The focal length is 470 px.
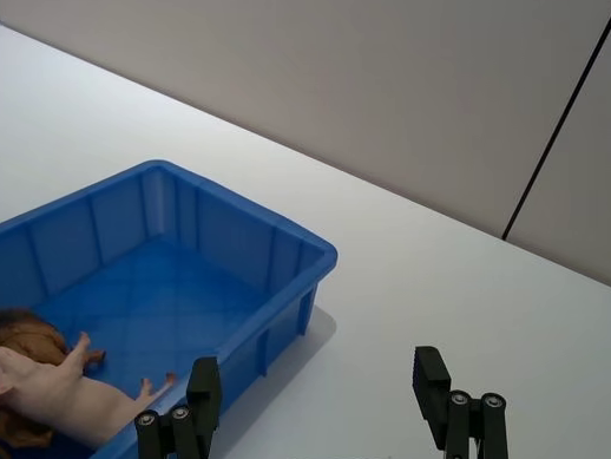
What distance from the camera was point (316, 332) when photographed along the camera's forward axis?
0.344 meters

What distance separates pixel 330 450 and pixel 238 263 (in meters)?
0.157

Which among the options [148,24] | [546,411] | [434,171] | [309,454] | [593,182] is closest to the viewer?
[309,454]

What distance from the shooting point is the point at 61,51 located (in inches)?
28.26

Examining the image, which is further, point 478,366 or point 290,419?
point 478,366

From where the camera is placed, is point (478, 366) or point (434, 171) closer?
point (478, 366)

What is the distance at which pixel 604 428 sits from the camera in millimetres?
312

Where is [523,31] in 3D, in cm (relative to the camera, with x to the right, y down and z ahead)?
(18.7, -17.0, 40.3)

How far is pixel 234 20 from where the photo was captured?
0.564 meters

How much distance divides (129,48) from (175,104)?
12.1cm

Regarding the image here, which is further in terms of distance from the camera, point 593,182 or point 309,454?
point 593,182

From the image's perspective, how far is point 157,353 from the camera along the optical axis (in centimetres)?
31.2

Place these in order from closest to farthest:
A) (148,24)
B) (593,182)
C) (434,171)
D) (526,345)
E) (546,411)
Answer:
(546,411) → (526,345) → (593,182) → (434,171) → (148,24)

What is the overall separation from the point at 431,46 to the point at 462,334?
27.3 centimetres

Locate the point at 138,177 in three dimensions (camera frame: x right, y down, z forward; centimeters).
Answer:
(-12.9, -4.0, 35.8)

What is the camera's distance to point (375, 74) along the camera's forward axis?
19.46 inches

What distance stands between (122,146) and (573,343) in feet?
1.610

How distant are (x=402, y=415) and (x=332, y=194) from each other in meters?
0.263

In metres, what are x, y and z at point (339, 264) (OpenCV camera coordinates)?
(0.030, 0.032, 0.414)

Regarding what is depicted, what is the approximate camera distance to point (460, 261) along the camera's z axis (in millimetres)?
441

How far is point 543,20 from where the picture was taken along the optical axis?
391 millimetres

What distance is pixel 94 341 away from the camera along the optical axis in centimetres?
30.9

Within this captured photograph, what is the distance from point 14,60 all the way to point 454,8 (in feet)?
1.954
